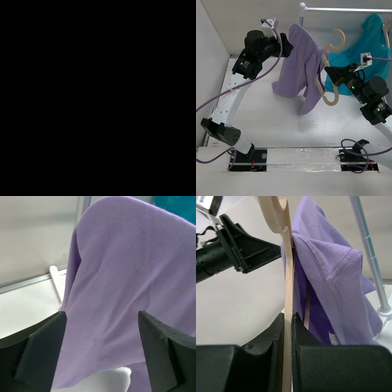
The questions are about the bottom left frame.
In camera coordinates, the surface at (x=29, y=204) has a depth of 423 mm.
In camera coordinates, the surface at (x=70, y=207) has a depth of 483 mm.
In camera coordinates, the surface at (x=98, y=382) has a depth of 476 mm.
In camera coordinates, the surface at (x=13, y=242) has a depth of 487 mm.
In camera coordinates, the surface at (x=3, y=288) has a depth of 592 mm.
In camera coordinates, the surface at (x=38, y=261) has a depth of 598 mm.
